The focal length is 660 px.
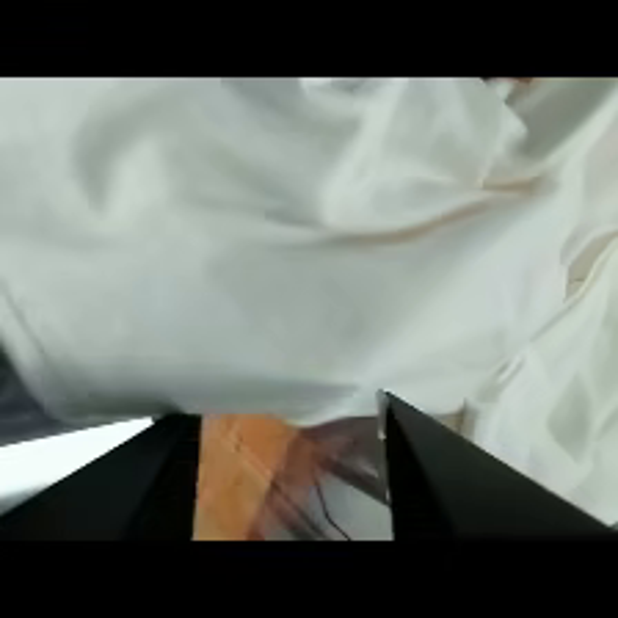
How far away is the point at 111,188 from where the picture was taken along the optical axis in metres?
0.159

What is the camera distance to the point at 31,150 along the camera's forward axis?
0.471ft

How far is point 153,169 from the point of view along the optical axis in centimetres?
16.3

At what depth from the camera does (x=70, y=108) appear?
144 millimetres

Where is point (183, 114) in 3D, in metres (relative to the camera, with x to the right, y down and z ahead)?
(-0.026, -0.050, 0.161)

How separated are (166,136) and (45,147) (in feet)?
0.097

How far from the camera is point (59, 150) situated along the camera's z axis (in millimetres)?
147

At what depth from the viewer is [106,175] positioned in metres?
0.157

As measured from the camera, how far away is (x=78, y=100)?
0.145m

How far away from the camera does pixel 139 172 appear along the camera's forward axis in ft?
0.528

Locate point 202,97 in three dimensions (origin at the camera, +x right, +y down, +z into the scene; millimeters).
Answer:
(-21, -54, 162)

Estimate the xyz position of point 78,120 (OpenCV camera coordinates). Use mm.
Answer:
(-47, -44, 147)

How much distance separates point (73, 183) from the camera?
0.153 m
